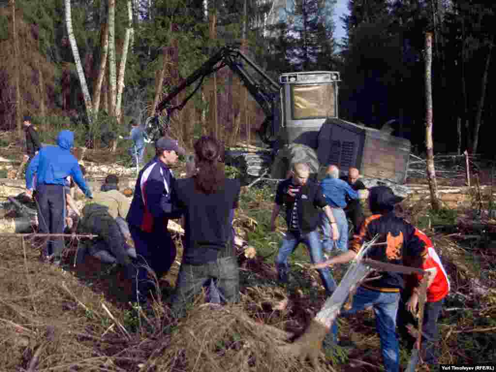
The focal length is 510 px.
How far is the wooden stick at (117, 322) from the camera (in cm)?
408.6
